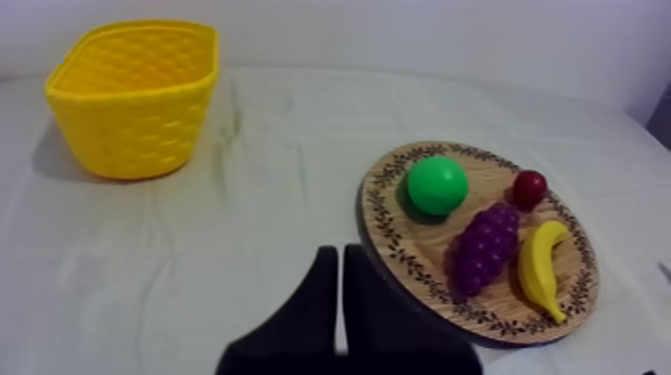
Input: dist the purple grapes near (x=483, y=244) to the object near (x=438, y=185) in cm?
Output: about 8.9 cm
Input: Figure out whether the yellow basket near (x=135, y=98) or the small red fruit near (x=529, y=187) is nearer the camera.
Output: the yellow basket
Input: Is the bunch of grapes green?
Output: No, it's purple.
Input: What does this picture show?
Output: A dark gripper reaches over a white-covered surface that holds a yellow basket and a round wooden board with toy-like fruit and a green ball-shaped object on it.
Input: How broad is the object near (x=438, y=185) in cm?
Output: about 6.9 cm
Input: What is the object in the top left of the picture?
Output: It is an empty-looking yellow basket with a woven texture.
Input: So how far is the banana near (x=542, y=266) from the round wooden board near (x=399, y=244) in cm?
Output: about 15.8 cm
